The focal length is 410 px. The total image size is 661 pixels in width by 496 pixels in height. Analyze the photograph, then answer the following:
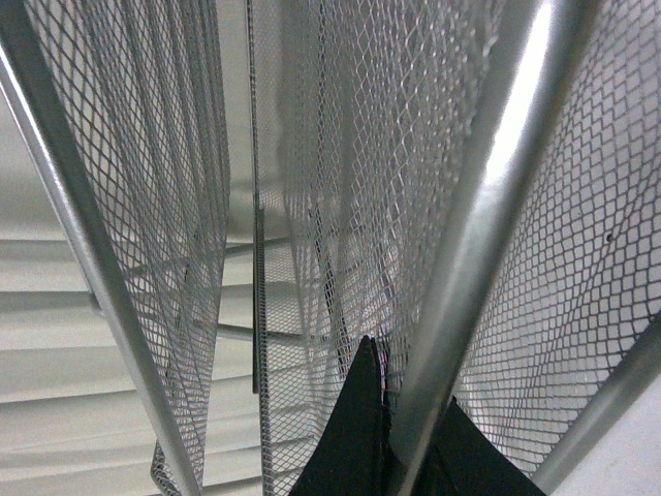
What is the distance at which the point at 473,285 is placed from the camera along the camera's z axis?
6.5cm

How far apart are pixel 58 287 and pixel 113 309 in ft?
1.359

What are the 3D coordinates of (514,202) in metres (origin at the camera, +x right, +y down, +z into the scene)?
(0.028, -0.008, 0.062)

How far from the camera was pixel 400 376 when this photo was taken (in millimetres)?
72

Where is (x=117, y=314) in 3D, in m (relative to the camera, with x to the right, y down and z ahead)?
(-0.048, 0.014, 0.091)

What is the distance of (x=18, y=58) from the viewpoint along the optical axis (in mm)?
69

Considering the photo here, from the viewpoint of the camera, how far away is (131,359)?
10.0 centimetres

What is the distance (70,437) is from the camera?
59.7cm

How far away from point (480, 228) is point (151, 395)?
0.314 feet

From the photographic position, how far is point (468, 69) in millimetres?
71

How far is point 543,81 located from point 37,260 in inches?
18.82

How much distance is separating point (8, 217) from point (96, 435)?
376 mm

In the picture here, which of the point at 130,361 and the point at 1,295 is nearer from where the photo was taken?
the point at 130,361

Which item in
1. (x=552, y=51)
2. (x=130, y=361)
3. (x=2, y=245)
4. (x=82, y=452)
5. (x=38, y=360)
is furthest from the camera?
(x=82, y=452)

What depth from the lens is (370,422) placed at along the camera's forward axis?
2.62 inches

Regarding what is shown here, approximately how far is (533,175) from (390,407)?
0.149 ft

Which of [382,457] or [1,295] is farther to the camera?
[1,295]

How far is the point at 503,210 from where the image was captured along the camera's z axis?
2.45 inches

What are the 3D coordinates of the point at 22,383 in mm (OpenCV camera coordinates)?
(-389, 165, 514)

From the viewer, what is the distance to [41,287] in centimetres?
42.4

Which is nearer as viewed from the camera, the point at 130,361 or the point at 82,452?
the point at 130,361

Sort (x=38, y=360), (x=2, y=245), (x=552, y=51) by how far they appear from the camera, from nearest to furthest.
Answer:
(x=552, y=51), (x=2, y=245), (x=38, y=360)

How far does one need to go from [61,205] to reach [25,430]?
0.671 meters
